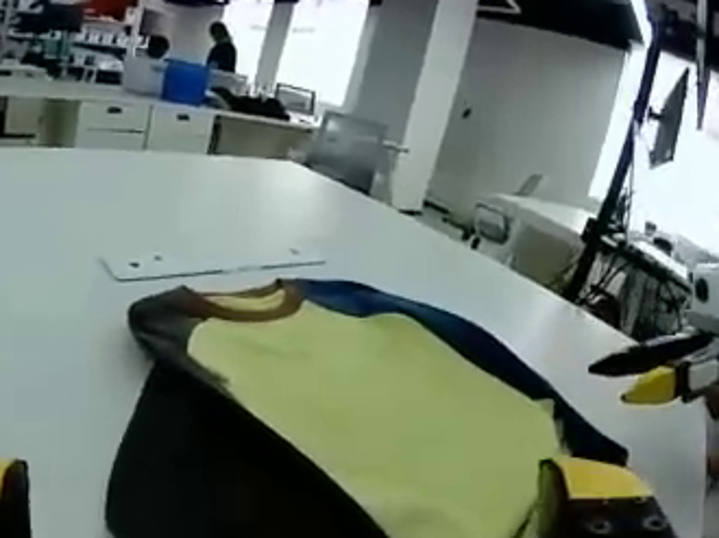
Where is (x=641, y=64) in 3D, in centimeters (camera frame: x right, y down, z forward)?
(318.4, -216.9, 396.4)

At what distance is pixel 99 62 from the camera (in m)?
4.540

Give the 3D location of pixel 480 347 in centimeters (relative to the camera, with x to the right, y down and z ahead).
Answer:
(12.2, 7.6, 44.3)

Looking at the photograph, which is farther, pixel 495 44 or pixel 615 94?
pixel 495 44

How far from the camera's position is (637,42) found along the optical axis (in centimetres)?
394.6

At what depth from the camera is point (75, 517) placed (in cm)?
17.1

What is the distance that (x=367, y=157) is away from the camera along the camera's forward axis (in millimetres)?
2973

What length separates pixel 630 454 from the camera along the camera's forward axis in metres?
0.387

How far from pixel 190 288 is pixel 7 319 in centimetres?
17.6

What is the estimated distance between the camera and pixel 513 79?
483.2 cm

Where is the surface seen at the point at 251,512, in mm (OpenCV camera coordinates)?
(-49, 122, 201)

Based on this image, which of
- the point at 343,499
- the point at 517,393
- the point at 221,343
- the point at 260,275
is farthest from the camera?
the point at 260,275

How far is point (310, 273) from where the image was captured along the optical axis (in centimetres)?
56.2

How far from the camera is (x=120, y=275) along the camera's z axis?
0.404 metres

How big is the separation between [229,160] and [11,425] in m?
0.996

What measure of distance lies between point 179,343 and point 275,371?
0.078m

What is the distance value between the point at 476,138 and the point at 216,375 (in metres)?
5.362

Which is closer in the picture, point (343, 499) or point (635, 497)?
point (635, 497)

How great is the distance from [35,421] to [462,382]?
349mm

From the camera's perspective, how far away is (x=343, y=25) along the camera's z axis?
538.1cm

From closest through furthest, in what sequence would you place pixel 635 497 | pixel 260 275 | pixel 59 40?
pixel 635 497 → pixel 260 275 → pixel 59 40

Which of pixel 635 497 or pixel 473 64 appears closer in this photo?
pixel 635 497

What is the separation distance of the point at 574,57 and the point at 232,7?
4888 mm
